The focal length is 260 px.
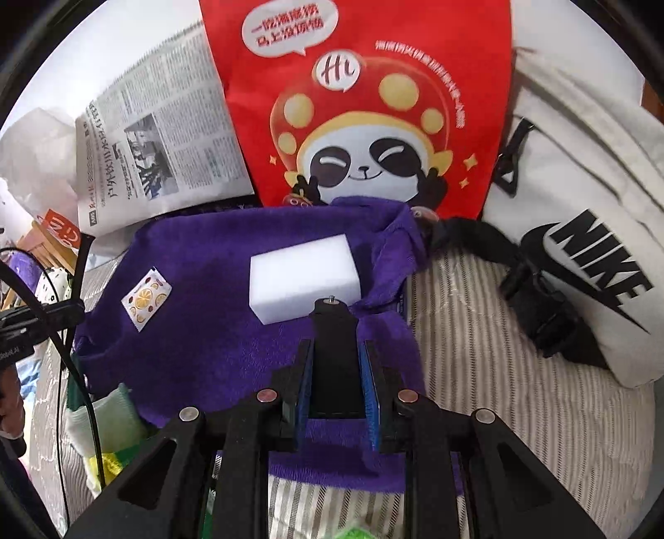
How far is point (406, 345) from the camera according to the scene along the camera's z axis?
14.1 centimetres

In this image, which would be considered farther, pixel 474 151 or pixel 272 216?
pixel 272 216

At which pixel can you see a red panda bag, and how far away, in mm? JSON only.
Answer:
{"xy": [365, 104], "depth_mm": 154}

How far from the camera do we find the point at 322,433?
142 millimetres

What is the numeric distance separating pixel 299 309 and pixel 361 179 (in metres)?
0.120

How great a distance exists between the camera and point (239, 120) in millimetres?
180

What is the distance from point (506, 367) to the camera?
15.5 centimetres

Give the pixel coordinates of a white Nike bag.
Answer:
(581, 232)

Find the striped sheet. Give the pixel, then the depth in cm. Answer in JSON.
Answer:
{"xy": [518, 415], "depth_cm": 13.1}

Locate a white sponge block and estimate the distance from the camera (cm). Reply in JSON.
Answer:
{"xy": [304, 276], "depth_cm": 18.2}

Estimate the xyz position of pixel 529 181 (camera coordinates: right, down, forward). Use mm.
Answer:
(148, -77, 144)

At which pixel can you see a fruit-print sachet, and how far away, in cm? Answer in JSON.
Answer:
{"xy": [146, 299], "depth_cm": 22.8}

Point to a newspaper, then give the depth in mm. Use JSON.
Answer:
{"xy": [165, 145], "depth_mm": 198}

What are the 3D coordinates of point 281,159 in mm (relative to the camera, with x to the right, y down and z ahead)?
(-50, -110, 206)

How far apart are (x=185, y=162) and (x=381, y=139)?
0.201 metres

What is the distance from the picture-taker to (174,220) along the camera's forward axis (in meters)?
0.259

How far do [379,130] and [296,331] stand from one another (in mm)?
167

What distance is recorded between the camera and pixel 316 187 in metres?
0.221

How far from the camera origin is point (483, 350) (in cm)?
16.7

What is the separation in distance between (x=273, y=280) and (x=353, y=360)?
0.317 feet

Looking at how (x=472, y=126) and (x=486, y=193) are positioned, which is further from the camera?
(x=486, y=193)

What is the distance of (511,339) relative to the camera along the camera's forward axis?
0.547 ft
